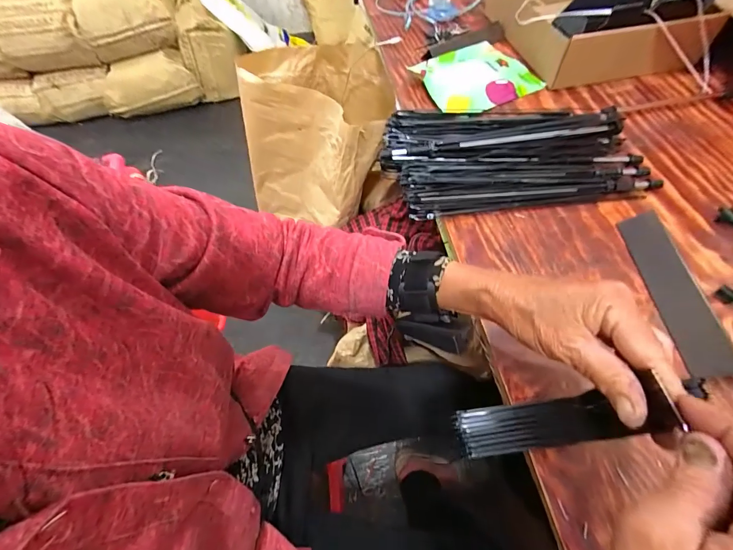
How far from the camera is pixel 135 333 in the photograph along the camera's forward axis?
8.84 inches

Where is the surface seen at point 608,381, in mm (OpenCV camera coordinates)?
(156, 68, 222)

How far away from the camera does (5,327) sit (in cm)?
15.5

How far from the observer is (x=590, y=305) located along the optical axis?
23.2 centimetres

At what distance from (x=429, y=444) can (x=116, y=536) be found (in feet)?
3.152

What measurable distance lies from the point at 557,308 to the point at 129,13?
2582 millimetres

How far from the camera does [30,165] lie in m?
0.172

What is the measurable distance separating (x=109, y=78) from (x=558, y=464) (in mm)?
2789

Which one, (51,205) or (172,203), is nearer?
(51,205)

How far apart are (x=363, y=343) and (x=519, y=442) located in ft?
1.900

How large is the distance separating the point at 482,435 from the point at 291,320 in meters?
1.007

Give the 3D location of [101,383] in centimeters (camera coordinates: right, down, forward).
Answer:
(-15.1, 6.2, 19.7)

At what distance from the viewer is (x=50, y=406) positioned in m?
0.161

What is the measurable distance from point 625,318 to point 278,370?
0.454 m

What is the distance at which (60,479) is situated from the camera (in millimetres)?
155

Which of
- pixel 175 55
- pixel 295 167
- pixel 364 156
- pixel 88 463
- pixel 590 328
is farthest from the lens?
pixel 175 55

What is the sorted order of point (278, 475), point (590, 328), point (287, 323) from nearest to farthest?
point (590, 328), point (278, 475), point (287, 323)

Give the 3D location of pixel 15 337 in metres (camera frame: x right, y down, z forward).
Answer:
(-0.160, 0.029, 0.158)

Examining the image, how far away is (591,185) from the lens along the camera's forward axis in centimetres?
45.8

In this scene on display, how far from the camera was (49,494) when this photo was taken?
14.8 centimetres

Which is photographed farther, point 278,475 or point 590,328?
point 278,475

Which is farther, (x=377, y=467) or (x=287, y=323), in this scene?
(x=287, y=323)

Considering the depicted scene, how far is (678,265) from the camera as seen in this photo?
0.415 metres
